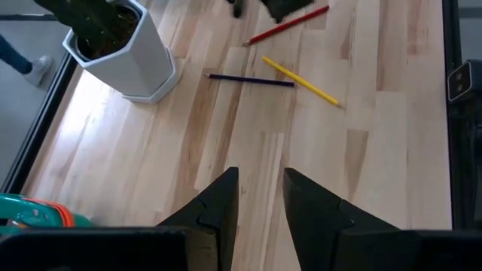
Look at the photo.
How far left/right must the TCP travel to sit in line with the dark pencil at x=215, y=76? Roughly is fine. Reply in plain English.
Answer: Lining my fingers up with the dark pencil at x=215, y=76 takes a sideways move of 0.06m left.
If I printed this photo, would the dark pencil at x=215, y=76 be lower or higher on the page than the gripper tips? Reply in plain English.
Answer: The dark pencil at x=215, y=76 is higher in the photo.
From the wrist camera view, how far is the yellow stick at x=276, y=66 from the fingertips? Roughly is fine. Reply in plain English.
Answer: The gap from the gripper tips to the yellow stick at x=276, y=66 is around 0.37m.
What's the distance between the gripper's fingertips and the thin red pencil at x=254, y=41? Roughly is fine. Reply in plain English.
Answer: The distance separating the thin red pencil at x=254, y=41 from the fingertips is 0.42m.
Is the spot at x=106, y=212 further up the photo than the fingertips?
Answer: No.
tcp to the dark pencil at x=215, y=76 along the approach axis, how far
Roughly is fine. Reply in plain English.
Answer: The forward offset of the dark pencil at x=215, y=76 from the gripper's fingertips along the gripper's pointing direction is 0.38m.
